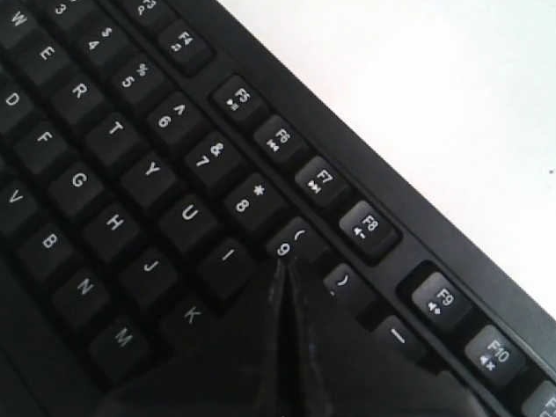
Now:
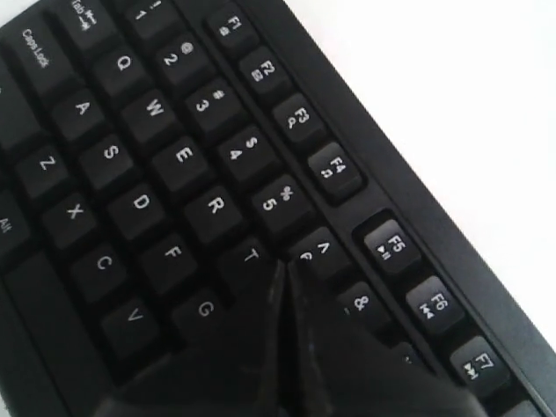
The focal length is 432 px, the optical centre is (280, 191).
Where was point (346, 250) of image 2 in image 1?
[202, 111]
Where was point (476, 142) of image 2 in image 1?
[321, 20]
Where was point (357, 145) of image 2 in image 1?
[203, 22]
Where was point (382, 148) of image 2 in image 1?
[225, 22]
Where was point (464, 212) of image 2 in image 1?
[316, 80]
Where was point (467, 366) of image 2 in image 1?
[310, 184]
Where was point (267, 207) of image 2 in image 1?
[126, 84]
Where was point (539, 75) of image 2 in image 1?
out of view
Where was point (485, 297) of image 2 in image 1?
[323, 129]
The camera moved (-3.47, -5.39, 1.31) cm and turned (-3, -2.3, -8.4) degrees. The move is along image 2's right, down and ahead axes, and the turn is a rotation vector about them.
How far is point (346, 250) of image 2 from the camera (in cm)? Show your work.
Same point in image 1: (202, 111)
Lens distortion: small
Without the rotation = (202, 111) rotated by (3, 2.3, 8.4) degrees = (233, 79)
Shift in y = 79 - 250 = -171 px
Pixels from centre = 79 - 191 = -112 px
Depth = (focal length * move down - pixels from centre * move ahead) / shift = (432 * (-5.39) - (-112) * 1.31) / (-171) = (-2328.48 - (-146.72)) / (-171) = -2181.76 / (-171) = 12.8 cm
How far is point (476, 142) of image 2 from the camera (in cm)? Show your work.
Same point in image 1: (321, 20)
Lens distortion: small
Without the rotation = (321, 20) rotated by (3, 2.3, 8.4) degrees = (367, 2)
Shift in y = 2 - 142 = -140 px
Pixels from centre = 2 - 191 = -189 px
Depth = (focal length * move down - pixels from centre * move ahead) / shift = (432 * (-5.39) - (-189) * 1.31) / (-140) = (-2328.48 - (-247.59)) / (-140) = -2080.89 / (-140) = 14.9 cm
